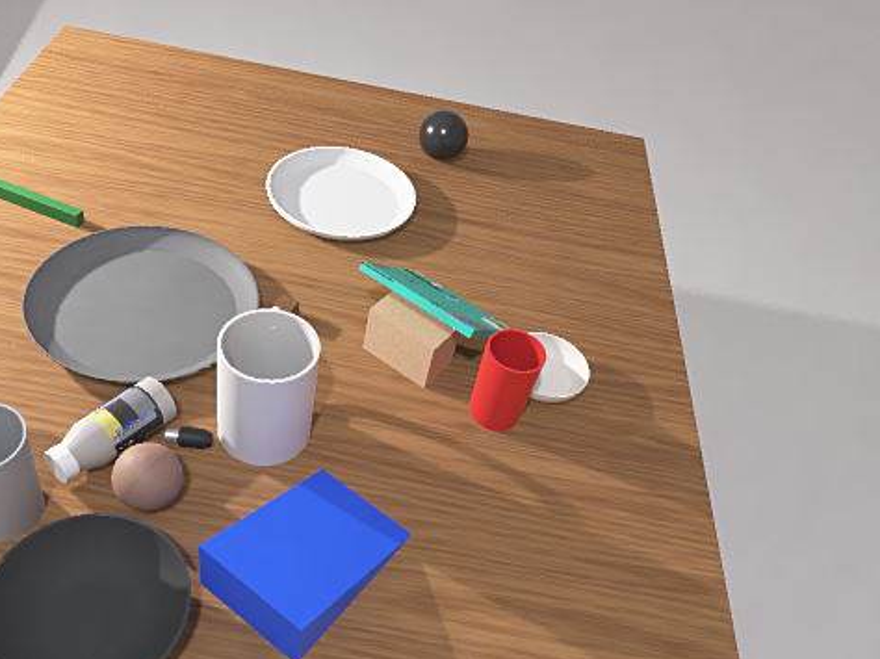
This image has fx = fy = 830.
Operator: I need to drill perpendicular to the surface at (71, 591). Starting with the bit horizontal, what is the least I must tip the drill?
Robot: 88°
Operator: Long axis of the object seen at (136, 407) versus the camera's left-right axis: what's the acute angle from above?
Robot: 53°
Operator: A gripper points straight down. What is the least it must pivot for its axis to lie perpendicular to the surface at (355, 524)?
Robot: 21°
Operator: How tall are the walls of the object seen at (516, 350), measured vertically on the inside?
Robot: 9 centimetres
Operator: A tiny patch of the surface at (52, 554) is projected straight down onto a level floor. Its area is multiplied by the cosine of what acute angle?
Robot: 48°
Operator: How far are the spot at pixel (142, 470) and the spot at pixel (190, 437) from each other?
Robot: 8 centimetres
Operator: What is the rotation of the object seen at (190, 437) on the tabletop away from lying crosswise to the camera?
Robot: 0°
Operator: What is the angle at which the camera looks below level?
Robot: 43°
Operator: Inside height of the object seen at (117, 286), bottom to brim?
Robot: 2 centimetres
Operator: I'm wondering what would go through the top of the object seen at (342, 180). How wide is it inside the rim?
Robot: 18 centimetres
